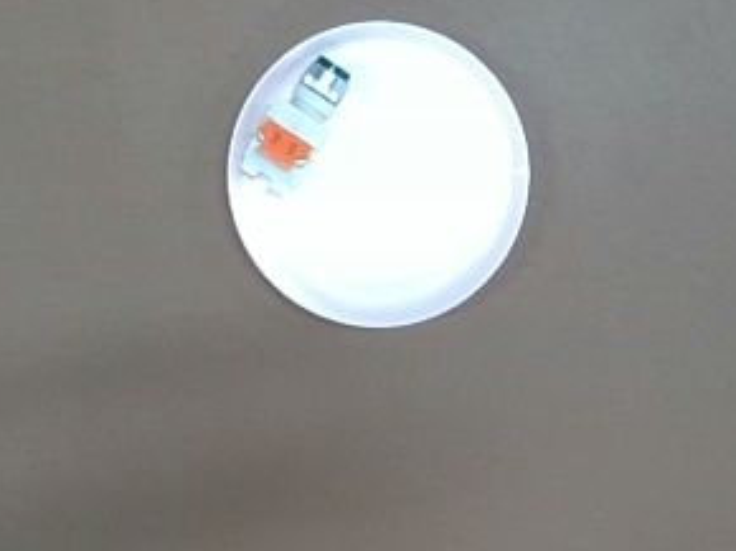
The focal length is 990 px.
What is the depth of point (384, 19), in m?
0.599
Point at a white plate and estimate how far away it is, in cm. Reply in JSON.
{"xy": [402, 219], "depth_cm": 61.4}
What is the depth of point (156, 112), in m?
0.611
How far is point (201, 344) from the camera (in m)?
0.636
